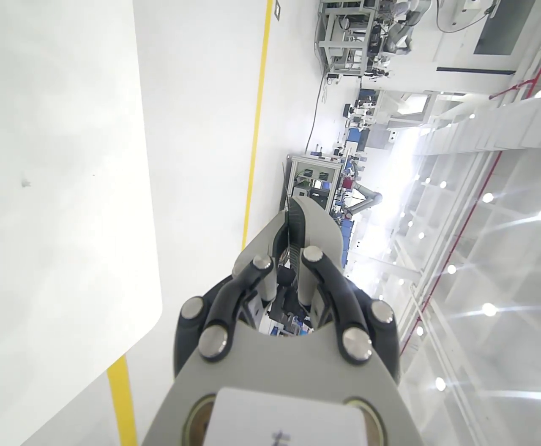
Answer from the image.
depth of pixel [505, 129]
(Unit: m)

Pixel [505, 129] sits about 3.632 m away.

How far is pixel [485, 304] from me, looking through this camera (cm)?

369.1 cm, roughly.

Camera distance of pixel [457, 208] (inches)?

I'd say 181.4 in.

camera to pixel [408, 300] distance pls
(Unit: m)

The depth is 5.525 m.

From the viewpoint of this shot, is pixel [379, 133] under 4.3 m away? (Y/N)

N

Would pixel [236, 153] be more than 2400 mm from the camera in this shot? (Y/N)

N

